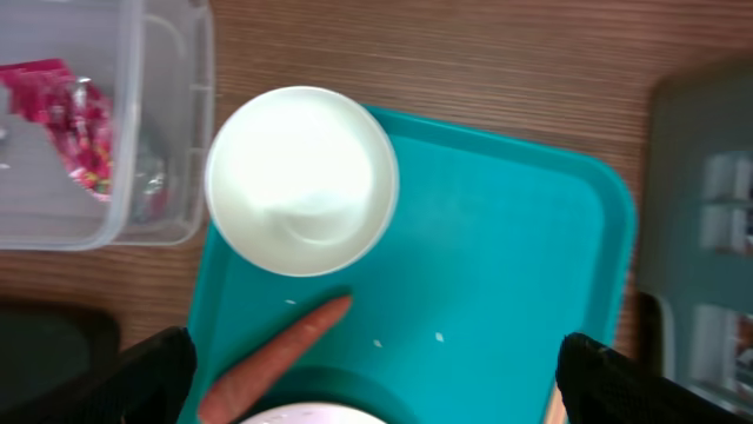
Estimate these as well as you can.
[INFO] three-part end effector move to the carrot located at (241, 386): 91 millimetres to the left, 146 millimetres down, 107 millimetres forward
